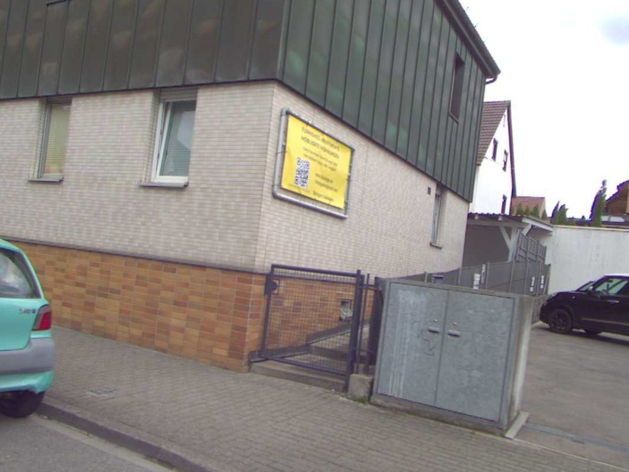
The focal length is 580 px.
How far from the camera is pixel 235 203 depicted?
7293 millimetres

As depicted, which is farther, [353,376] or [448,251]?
[448,251]

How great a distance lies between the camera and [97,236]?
8463 mm

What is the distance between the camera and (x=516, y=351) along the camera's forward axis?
553cm

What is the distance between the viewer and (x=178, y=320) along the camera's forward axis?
7521 mm

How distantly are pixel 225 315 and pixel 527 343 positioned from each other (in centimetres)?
352

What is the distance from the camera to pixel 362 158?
30.9ft

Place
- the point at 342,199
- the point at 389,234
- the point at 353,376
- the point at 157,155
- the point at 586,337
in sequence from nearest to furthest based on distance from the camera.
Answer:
the point at 353,376
the point at 157,155
the point at 342,199
the point at 389,234
the point at 586,337

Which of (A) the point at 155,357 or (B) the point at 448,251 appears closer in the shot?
(A) the point at 155,357

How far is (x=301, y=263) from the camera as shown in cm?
795

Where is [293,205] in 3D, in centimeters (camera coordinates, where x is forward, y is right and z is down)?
(770, -28, -39)

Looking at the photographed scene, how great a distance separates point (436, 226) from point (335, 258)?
5.37 m

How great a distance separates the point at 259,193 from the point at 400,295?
7.19 ft

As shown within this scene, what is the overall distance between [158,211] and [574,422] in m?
5.73

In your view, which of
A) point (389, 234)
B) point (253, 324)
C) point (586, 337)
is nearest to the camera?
point (253, 324)

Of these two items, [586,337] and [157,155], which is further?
[586,337]

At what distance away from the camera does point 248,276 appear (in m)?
7.01

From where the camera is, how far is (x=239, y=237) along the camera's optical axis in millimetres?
7198

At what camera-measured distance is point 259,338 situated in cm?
714

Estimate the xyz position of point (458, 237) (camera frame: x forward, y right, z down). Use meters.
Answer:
(14.40, 3.53, 0.04)

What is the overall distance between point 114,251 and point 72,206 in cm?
118

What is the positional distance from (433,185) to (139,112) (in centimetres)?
660

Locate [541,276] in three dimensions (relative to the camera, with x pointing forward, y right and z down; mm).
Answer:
(18030, 7012, 1230)
